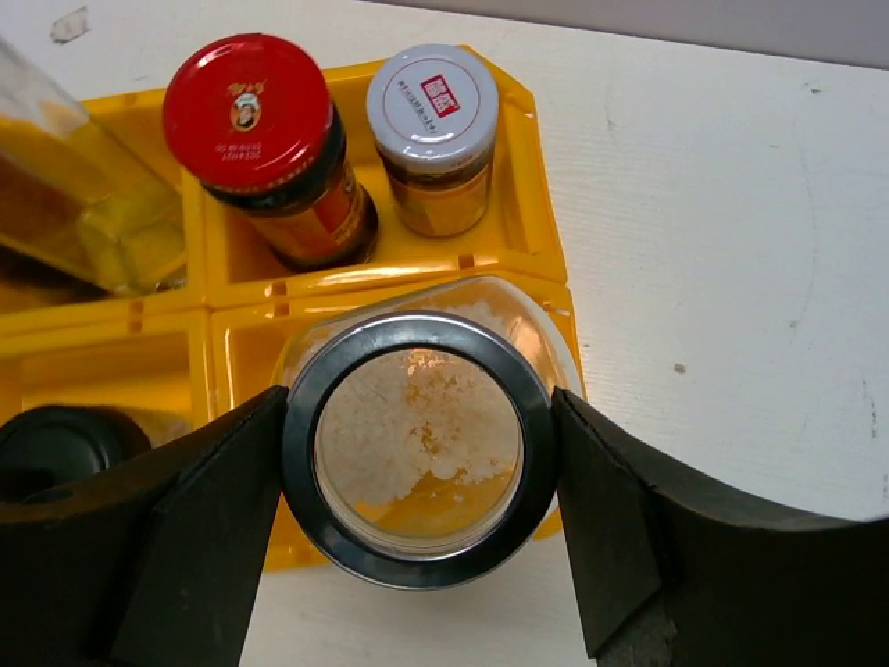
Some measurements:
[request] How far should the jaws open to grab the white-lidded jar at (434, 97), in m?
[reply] I'd say 0.055 m.
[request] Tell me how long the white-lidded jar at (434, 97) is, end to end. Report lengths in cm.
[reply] close to 10.2 cm
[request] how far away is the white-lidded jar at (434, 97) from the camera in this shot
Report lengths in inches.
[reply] The camera is 9.7 in from the white-lidded jar at (434, 97).
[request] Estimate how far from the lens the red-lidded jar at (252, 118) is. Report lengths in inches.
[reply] The camera is 8.1 in from the red-lidded jar at (252, 118).
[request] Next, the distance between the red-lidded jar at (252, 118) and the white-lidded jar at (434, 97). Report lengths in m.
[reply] Roughly 0.084 m in a straight line.
